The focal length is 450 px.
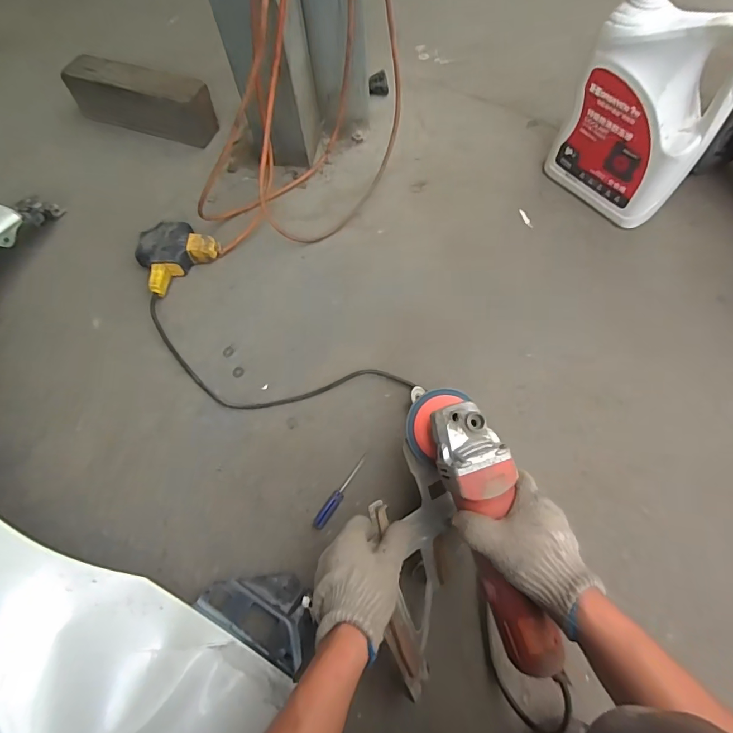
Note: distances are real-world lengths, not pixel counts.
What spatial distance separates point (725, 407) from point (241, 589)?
0.714 meters

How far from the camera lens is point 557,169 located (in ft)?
2.594

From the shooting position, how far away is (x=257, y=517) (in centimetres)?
61.2

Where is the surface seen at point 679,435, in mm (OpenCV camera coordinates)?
(452, 99, 639)

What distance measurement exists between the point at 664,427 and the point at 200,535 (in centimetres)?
67.5

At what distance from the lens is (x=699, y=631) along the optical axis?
1.732 ft

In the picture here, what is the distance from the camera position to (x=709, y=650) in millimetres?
518

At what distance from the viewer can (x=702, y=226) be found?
74.8 cm

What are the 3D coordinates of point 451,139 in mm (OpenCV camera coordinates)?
(168, -449, 876)

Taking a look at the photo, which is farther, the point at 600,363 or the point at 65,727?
the point at 600,363

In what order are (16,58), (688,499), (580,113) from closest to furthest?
(688,499), (580,113), (16,58)

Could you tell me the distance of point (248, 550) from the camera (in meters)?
0.596

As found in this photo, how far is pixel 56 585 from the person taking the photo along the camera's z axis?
1.646 ft

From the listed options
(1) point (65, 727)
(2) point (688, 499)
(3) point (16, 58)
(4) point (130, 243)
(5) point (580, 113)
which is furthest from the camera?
(3) point (16, 58)

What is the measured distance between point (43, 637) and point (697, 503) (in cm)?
78.8

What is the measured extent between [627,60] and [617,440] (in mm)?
525

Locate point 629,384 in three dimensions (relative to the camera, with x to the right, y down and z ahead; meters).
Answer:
(0.408, 0.028, 0.688)

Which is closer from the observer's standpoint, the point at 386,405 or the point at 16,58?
the point at 386,405

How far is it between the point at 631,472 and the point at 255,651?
53.7cm

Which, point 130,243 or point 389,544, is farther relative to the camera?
point 130,243

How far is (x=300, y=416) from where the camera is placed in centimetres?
67.0

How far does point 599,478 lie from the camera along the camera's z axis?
0.626m

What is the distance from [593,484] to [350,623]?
1.337 ft
